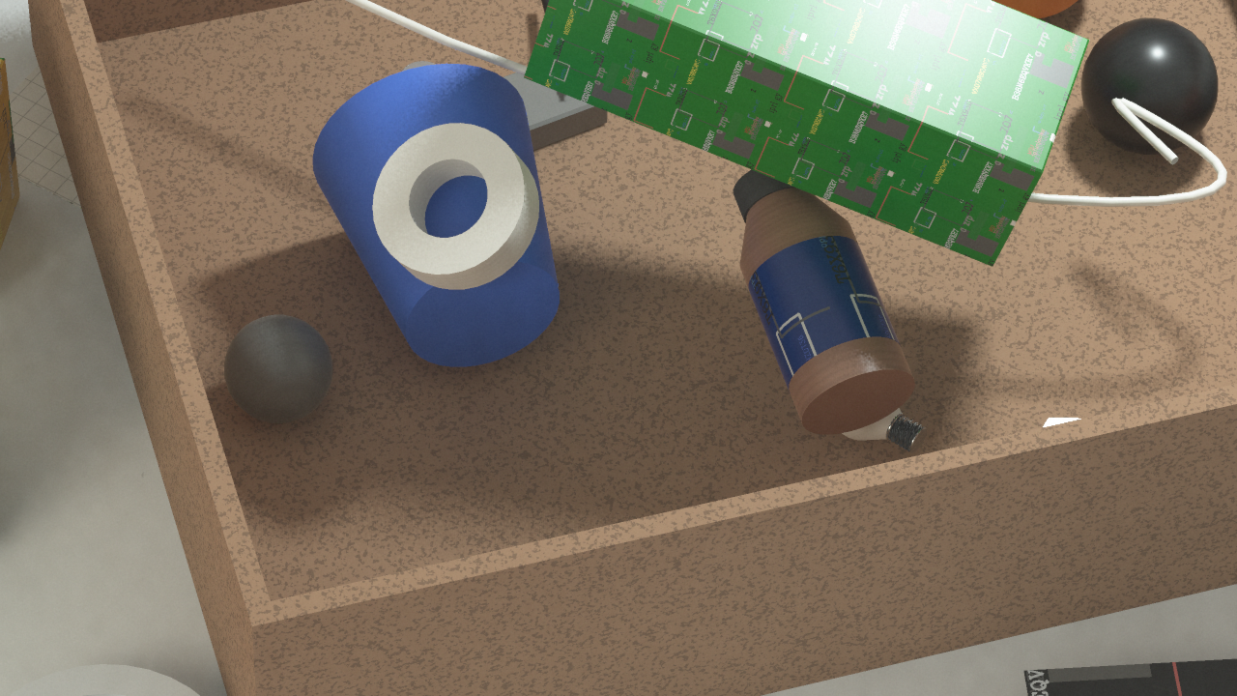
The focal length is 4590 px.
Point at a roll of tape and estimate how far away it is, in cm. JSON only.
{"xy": [425, 175], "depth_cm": 177.3}
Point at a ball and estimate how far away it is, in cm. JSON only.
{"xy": [1150, 81], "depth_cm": 187.9}
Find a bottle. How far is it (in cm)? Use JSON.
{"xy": [819, 308], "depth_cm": 177.1}
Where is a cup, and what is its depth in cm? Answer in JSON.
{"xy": [449, 211], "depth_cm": 178.6}
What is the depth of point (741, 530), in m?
1.658
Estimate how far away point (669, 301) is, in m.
1.864
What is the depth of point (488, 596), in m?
1.644
